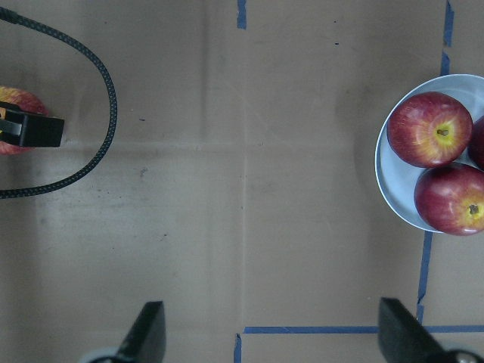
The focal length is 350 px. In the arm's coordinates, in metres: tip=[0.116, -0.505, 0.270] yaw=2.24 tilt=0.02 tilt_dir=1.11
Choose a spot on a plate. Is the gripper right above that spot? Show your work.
Plate: at (397, 177)
Where the gripper would land: (252, 205)
Error right in the picture ≈ 0.171 m
Error up in the picture ≈ 0.033 m
Picture right, in the arm's axes = (cos(yaw), sin(yaw)) = (cos(2.24), sin(2.24)) = (-0.620, 0.784)
Picture up, in the arm's axes = (-sin(yaw), cos(yaw)) = (-0.784, -0.620)
Move = error right × picture right + error up × picture up = 0.171 × (-0.620, 0.784) + 0.033 × (-0.784, -0.620) = (-0.132, 0.114) m
New position = tip + move = (0.116, -0.505) + (-0.132, 0.114) = (-0.016, -0.391) m
Length of the move = √((-0.132)² + 0.114²) = 0.174 m
Lined up (within 0.02 m)? 0.174 ≥ 0.02, so no
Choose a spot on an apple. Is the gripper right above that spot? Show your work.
Apple: at (429, 130)
Where the gripper would land: (252, 205)
Error right in the picture ≈ 0.172 m
Error up in the picture ≈ 0.086 m
Picture right, in the arm's axes = (cos(yaw), sin(yaw)) = (cos(2.24), sin(2.24)) = (-0.620, 0.784)
Picture up, in the arm's axes = (-sin(yaw), cos(yaw)) = (-0.784, -0.620)
Move = error right × picture right + error up × picture up = 0.172 × (-0.620, 0.784) + 0.086 × (-0.784, -0.620) = (-0.174, 0.082) m
New position = tip + move = (0.116, -0.505) + (-0.174, 0.082) = (-0.058, -0.423) m
Length of the move = √((-0.174)² + 0.082²) = 0.192 m
Lined up (within 0.02 m)? 0.192 ≥ 0.02, so no
